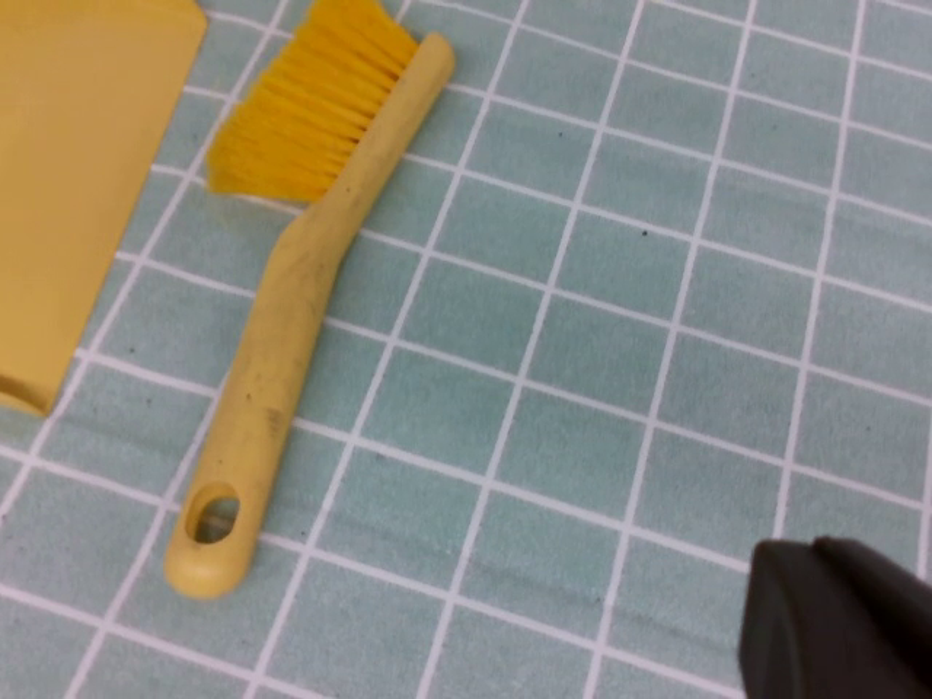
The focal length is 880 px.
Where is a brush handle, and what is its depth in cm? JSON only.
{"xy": [238, 465], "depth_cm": 27.6}
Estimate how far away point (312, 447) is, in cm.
30.0
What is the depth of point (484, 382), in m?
0.316
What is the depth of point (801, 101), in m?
0.382
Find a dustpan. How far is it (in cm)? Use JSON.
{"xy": [92, 69], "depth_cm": 36.0}
